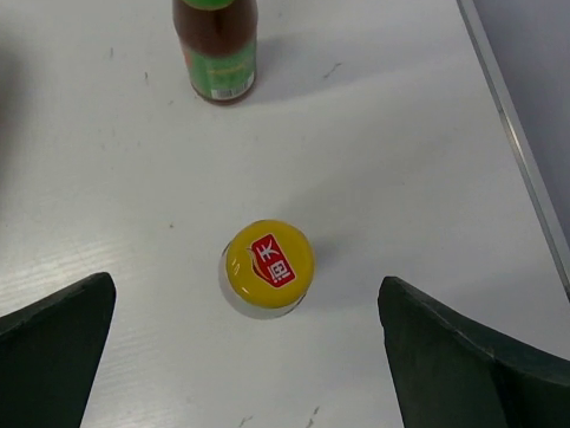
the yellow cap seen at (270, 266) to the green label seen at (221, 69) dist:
0.151 m
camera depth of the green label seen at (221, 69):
0.309 m
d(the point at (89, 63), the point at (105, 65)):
0.014 m
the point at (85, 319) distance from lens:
0.124 m
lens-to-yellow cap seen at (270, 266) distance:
0.228 m
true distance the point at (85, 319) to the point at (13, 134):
0.299 m
